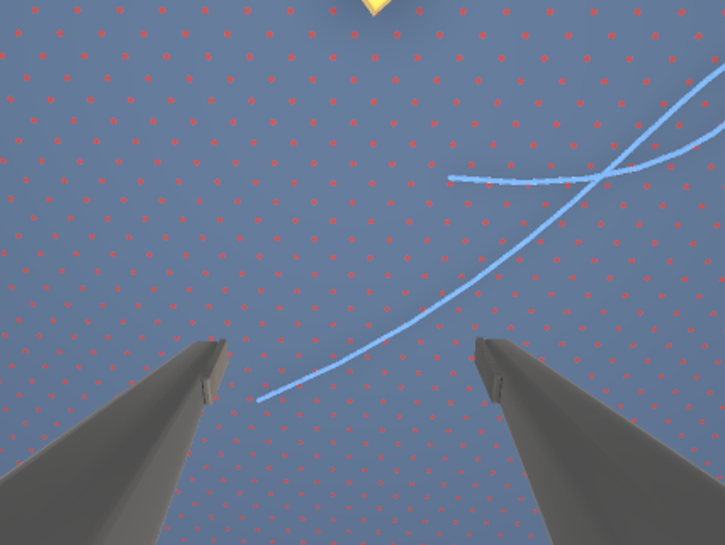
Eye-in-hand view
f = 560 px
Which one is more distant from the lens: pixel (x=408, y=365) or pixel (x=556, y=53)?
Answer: pixel (x=408, y=365)
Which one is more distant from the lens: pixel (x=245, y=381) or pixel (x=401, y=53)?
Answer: pixel (x=245, y=381)
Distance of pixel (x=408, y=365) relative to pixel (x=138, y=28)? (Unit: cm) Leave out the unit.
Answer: 26.3
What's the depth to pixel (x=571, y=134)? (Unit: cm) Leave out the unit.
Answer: 33.4
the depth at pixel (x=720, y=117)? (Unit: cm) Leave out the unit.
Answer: 33.2
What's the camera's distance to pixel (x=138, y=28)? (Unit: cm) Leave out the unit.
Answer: 31.1
